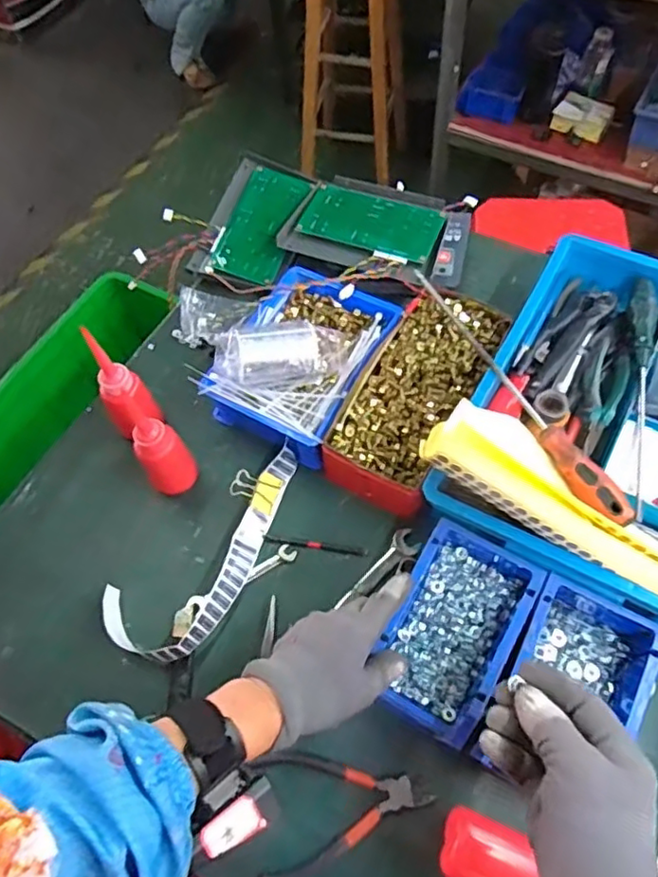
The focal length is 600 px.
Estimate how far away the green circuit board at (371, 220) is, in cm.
74.4
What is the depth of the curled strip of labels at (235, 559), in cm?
59.3
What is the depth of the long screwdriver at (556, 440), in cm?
57.5
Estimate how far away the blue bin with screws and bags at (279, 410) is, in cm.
64.9
